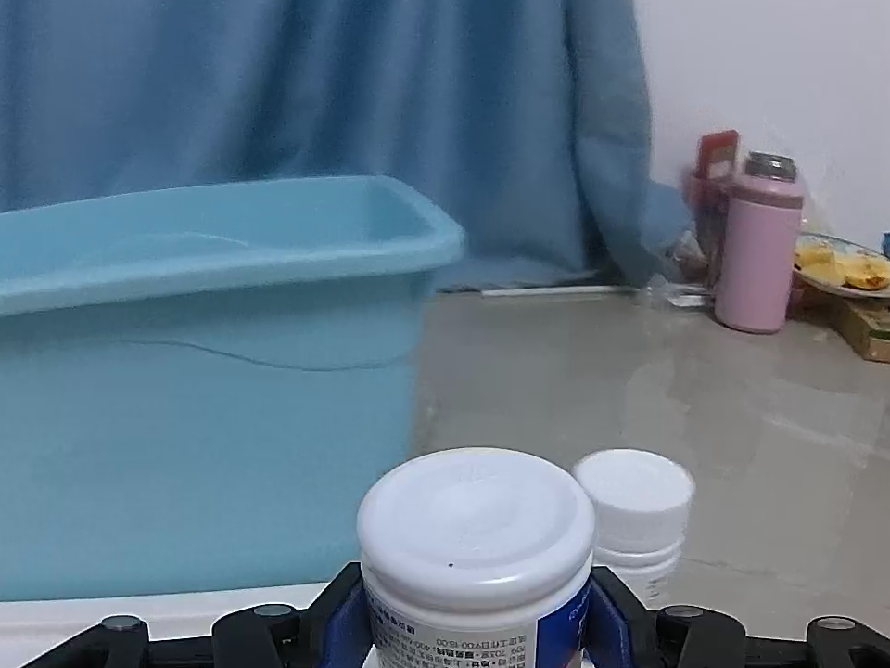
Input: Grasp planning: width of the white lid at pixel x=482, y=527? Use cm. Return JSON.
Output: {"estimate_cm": 4.3}
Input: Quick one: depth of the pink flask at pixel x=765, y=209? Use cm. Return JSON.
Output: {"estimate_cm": 64.4}
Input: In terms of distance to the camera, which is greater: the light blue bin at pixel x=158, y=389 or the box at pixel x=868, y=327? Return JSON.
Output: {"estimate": "box"}
